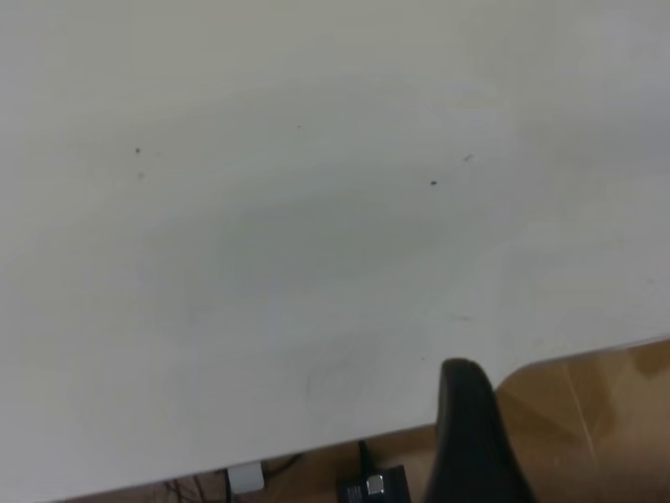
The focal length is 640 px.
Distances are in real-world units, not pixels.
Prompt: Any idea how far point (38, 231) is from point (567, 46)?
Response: 398 mm

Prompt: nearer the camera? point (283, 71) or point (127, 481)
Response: Point (127, 481)

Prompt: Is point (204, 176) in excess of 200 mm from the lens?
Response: Yes

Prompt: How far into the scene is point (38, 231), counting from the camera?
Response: 441 mm

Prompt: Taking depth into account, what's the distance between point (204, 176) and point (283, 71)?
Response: 100 mm

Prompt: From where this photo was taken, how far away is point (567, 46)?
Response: 474 mm

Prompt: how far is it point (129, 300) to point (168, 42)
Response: 201 mm

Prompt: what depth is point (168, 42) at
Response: 487 mm

